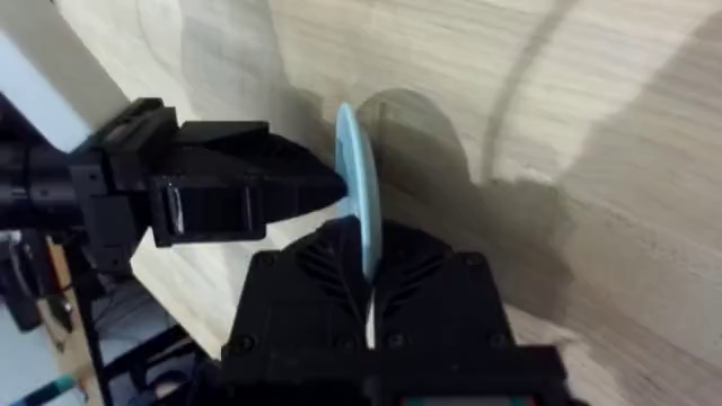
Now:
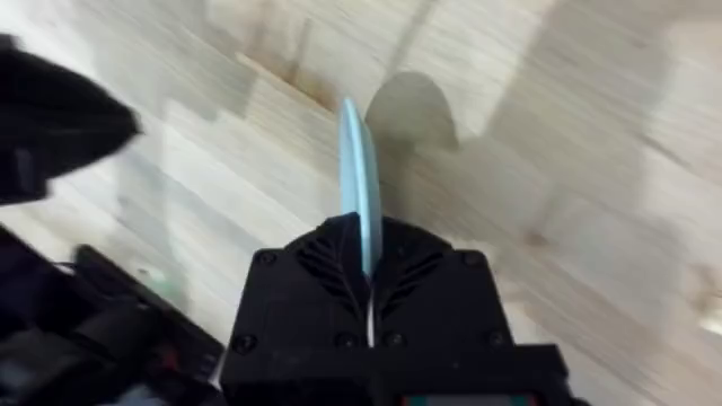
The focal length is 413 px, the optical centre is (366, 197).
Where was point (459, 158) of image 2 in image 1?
[610, 256]
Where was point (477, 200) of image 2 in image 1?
[653, 318]
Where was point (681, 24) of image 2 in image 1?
out of view
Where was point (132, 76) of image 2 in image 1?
hidden
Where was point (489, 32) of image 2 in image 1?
[623, 73]
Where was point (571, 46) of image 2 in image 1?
out of view
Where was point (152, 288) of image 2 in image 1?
hidden
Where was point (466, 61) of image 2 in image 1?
[595, 120]
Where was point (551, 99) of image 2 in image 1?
out of view
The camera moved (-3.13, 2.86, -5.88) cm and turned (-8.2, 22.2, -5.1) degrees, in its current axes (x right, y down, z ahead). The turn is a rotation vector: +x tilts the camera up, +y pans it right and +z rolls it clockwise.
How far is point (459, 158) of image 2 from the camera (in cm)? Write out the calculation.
Same point in image 1: (610, 256)
Lens distortion: small
Corrected for the turn = (610, 256) rotated by (8.2, -22.2, 5.1) degrees = (423, 204)
Parallax in y = 204 - 158 = 46 px
Pixels from centre = 204 - 197 = 7 px
Depth = (focal length * move down - pixels from centre * move ahead) / parallax = (413 * 2.86 - 7 * (-5.88)) / 46 = (1181.18 - (-41.16)) / 46 = 1222.34 / 46 = 26.6 cm
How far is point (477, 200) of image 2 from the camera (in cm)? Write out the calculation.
Same point in image 1: (653, 318)
Lens distortion: small
Corrected for the turn = (653, 318) rotated by (8.2, -22.2, 5.1) degrees = (447, 256)
Parallax in y = 256 - 200 = 56 px
Pixels from centre = 256 - 197 = 59 px
Depth = (focal length * move down - pixels from centre * move ahead) / parallax = (413 * 2.86 - 59 * (-5.88)) / 56 = (1181.18 - (-346.92)) / 56 = 1528.1 / 56 = 27.3 cm
